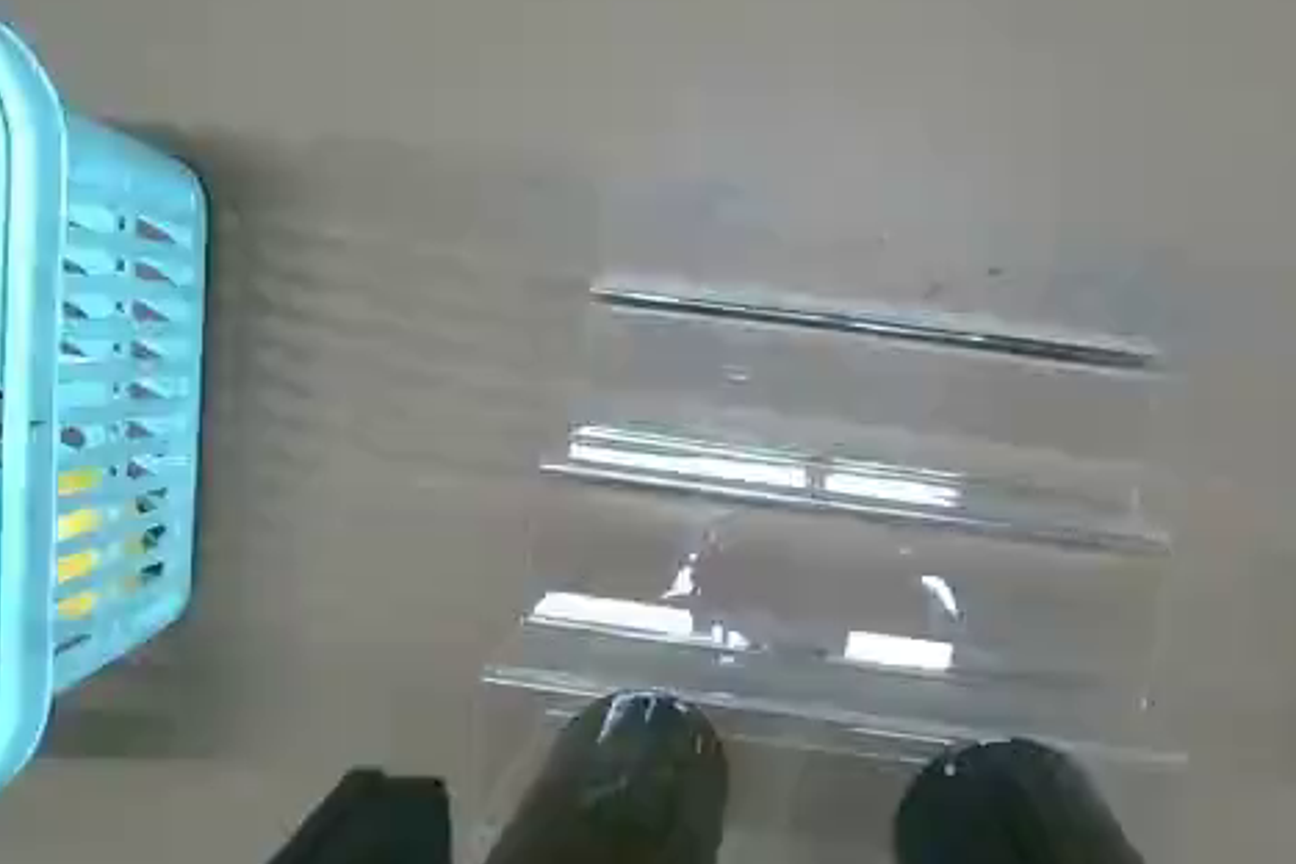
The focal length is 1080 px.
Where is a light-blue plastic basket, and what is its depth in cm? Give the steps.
Position in the image: (45, 630)
Endpoints: (31, 56), (31, 754)
Span in pixels = 754 - 56 = 698 px
Physical span ~ 26.9 cm
Distance from the camera = focal length * physical span / span in pixels = 1080 * 26.9 / 698 = 41.6 cm
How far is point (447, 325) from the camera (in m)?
0.567
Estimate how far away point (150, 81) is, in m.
0.559
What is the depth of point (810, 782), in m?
0.585
